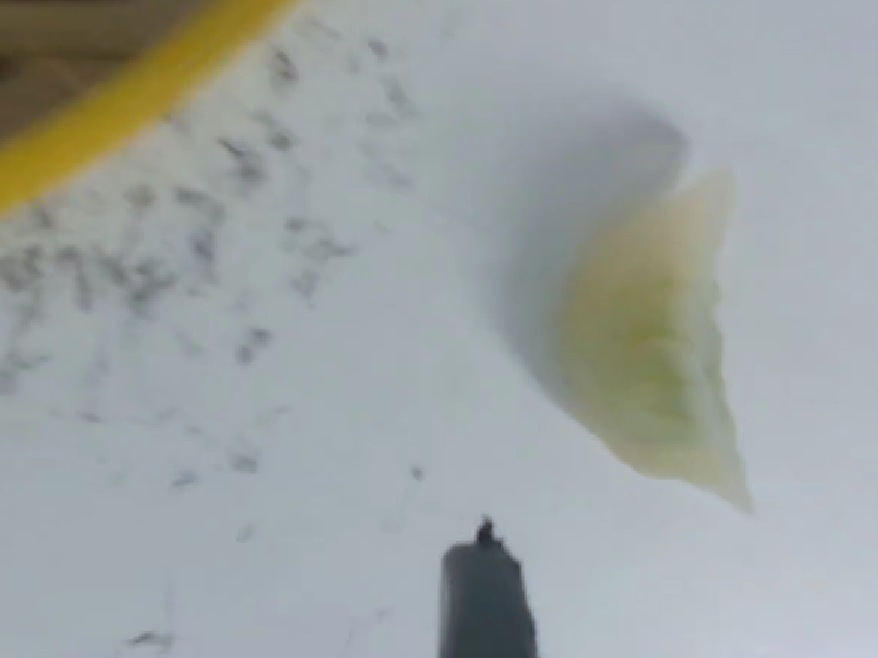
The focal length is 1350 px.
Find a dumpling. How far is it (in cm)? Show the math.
Pixel: (643, 293)
Edges: (562, 353), (722, 343)
Size in pixels = √((722 − 562)² + (353 − 343)²) = 160 px
Real size ≈ 2.5 cm
Distance = focal length × real size / size in pixels = 1350 × 2.5 / 160 = 21.1 cm
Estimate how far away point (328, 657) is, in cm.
23.3
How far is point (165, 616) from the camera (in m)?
0.23
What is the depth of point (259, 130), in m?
0.22
